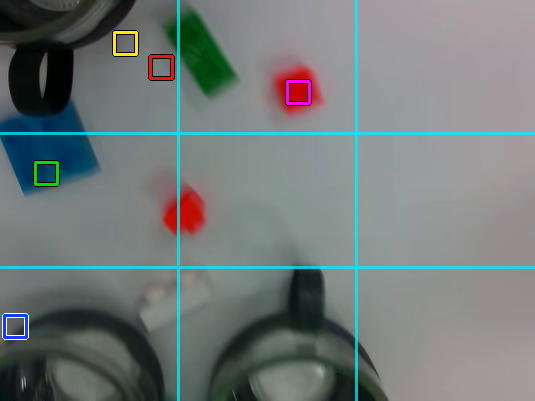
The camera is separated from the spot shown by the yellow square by 0.213 meters.
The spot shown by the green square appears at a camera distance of 0.218 meters.
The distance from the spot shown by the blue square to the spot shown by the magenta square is 0.171 meters.
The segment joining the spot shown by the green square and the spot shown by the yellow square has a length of 0.065 meters.
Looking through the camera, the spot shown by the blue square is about 0.242 meters away.
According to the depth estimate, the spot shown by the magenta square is 0.219 meters from the camera.
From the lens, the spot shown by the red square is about 0.215 meters away.
